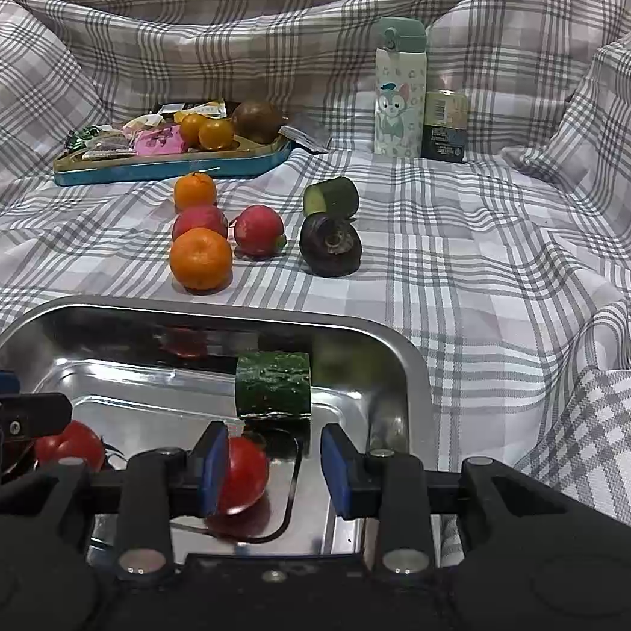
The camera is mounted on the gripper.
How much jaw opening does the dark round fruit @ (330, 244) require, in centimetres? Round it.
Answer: Close to 4 centimetres.
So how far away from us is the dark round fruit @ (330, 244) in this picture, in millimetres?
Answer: Somewhere near 299 millimetres.
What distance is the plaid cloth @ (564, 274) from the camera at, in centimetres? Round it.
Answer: Roughly 26 centimetres.
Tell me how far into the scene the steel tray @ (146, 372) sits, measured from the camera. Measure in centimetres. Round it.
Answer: 26 centimetres, roughly.
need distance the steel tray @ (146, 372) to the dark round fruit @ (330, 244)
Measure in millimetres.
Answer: Looks like 146 millimetres.
